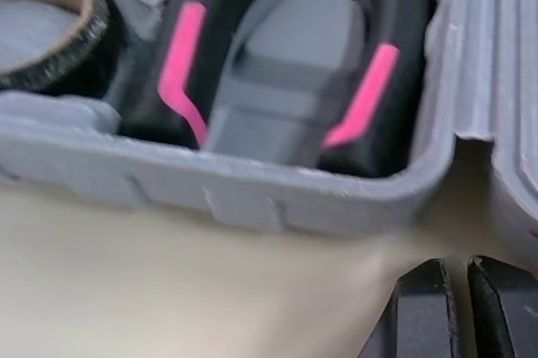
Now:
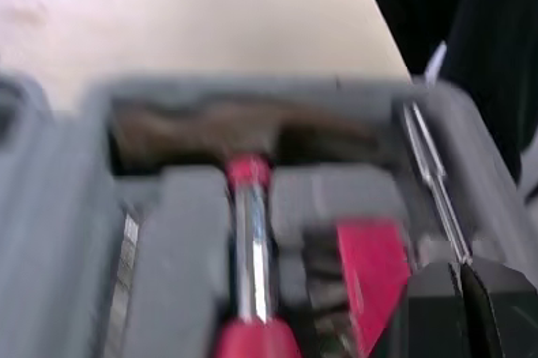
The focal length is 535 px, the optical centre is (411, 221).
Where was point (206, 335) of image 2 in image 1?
out of view
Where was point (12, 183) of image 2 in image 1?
out of view
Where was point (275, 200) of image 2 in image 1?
out of view
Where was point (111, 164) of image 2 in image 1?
out of view
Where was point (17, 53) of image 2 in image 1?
out of view
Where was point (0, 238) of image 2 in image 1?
out of view
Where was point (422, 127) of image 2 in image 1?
out of view
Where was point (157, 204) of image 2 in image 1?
out of view
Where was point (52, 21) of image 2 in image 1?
out of view
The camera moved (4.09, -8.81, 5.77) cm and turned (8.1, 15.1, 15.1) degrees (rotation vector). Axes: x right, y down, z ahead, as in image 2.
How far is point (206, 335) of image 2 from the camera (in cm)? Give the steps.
Same point in image 1: out of view, so can't triangulate
Depth ≈ 11.0 cm
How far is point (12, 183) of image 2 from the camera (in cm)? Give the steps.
Same point in image 1: out of view, so can't triangulate
Depth ≈ 12.1 cm
